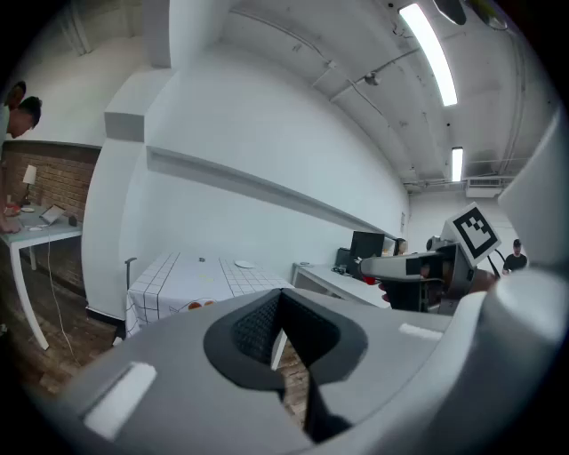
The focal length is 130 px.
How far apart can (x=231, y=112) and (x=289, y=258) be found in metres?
1.511

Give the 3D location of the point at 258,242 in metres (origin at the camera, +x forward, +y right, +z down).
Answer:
(1.250, -0.240, 0.148)

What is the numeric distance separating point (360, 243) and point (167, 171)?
1.903 m

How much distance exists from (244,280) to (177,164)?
104.6 cm

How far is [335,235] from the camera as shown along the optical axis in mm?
1775

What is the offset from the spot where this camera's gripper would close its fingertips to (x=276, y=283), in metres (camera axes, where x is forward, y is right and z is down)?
(0.700, -0.056, 0.305)

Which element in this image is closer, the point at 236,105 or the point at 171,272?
the point at 171,272

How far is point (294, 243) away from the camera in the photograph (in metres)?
1.452

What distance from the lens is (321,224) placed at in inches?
64.18

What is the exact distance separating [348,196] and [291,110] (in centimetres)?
125.1

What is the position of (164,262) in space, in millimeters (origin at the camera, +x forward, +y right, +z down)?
(602, -681, 206)

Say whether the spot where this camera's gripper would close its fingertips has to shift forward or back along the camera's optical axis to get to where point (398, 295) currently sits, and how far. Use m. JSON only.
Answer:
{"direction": "forward", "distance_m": 0.026}

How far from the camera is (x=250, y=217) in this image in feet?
3.945

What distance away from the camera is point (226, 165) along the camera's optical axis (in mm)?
929

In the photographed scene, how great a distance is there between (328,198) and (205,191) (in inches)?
48.93

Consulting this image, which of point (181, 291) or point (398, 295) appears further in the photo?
point (181, 291)

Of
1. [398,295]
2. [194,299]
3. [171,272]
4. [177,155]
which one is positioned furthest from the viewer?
[177,155]

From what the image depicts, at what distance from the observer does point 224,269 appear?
0.805 m

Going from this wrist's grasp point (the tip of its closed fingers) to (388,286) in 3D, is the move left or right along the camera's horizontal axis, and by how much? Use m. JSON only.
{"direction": "right", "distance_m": 0.136}

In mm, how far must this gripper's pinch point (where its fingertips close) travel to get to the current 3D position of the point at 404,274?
137

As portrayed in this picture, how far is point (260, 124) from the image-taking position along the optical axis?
1.035 meters

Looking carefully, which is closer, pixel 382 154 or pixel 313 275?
pixel 313 275

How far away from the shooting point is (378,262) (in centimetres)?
15.1

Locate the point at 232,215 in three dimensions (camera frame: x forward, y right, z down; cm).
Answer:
(112.3, -44.5, -9.7)

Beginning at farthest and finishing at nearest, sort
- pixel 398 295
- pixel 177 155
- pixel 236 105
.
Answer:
pixel 236 105 → pixel 177 155 → pixel 398 295

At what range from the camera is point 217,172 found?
40.75 inches

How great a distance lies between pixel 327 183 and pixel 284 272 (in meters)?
1.112
